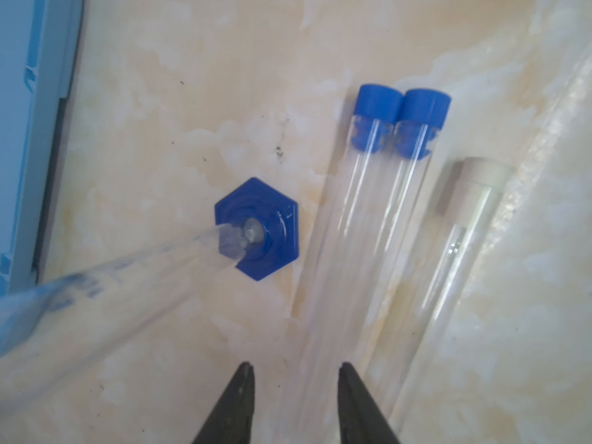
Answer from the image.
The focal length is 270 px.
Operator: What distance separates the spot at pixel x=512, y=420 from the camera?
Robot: 11.0 cm
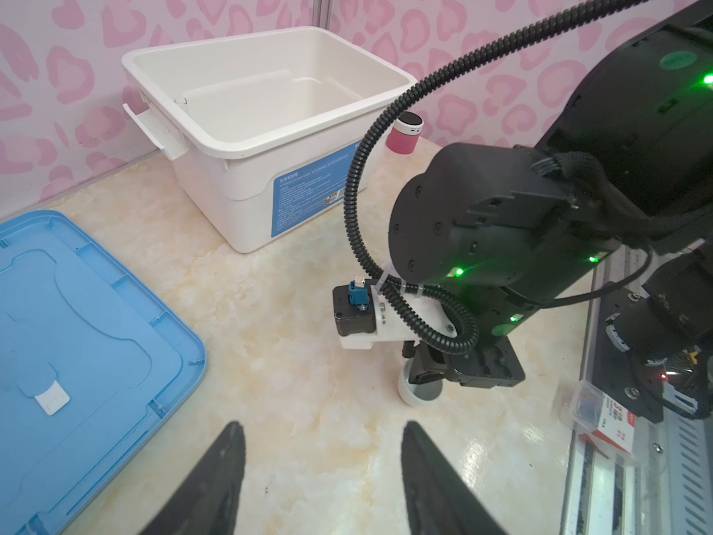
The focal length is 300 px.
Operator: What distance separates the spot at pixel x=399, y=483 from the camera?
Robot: 29.3 cm
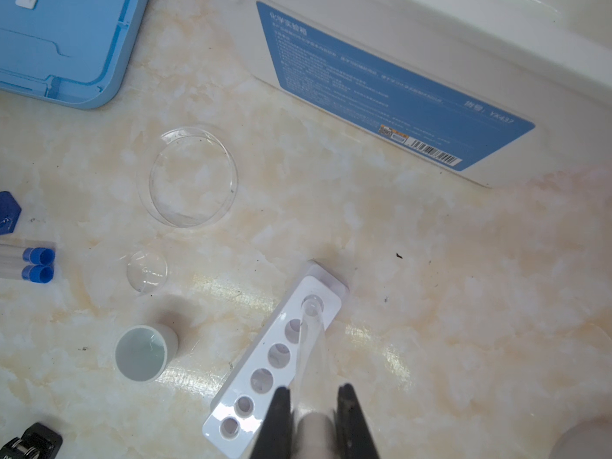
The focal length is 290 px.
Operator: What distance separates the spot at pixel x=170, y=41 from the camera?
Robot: 30.6 cm
